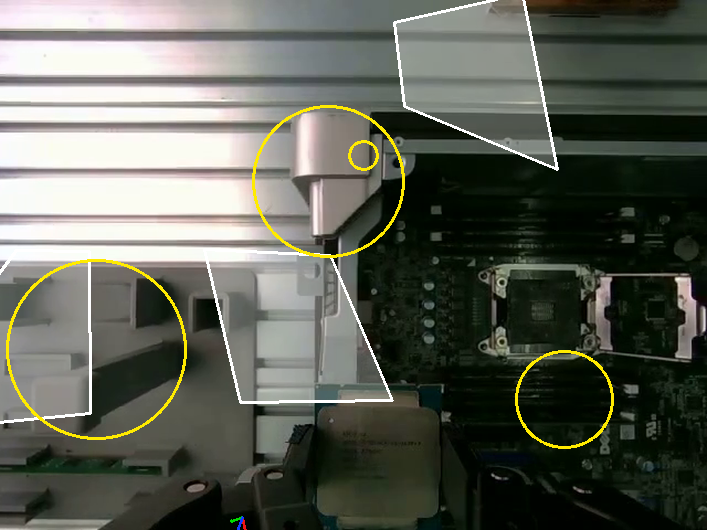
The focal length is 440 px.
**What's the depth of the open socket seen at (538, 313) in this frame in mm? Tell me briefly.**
Somewhere near 345 millimeters.

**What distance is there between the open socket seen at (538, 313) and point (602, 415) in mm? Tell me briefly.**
roughly 96 millimeters

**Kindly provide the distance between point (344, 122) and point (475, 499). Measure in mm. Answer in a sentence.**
I'd say 157 millimeters.

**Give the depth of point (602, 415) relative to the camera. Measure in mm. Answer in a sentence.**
It's about 342 millimeters away.

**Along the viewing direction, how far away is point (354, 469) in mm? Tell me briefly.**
Somewhere near 152 millimeters.

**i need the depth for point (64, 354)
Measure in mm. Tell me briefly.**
Depth: 347 millimeters.

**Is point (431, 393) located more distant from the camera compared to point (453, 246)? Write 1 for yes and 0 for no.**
0

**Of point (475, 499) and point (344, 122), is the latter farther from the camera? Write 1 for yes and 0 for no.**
1

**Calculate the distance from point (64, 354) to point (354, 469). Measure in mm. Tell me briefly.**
303 millimeters or so.

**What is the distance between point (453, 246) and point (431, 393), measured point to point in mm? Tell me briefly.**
202 millimeters

